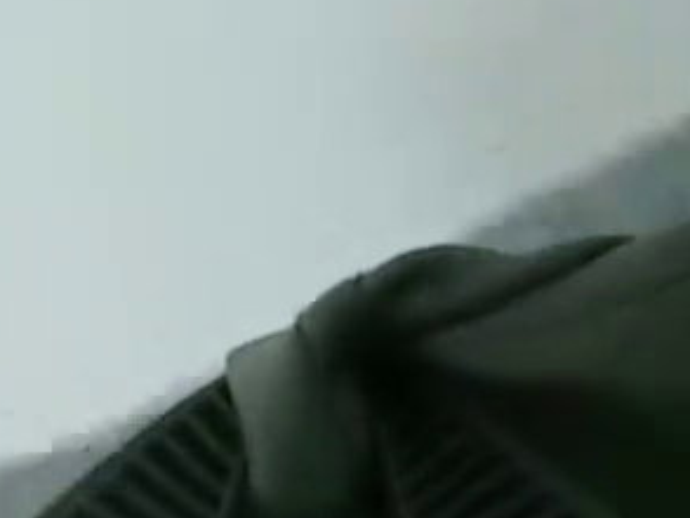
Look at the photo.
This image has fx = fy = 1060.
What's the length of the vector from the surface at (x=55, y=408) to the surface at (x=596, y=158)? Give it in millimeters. Best guess: 184 millimeters.
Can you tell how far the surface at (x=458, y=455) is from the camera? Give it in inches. 4.4 inches, roughly.
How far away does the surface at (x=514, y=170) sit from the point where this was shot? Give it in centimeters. Roughly 31.9 centimeters from the viewpoint.
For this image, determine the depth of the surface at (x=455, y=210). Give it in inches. 12.8 inches, roughly.
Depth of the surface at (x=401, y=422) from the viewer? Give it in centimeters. Looks like 11.8 centimeters.
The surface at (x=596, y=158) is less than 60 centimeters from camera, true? Yes.
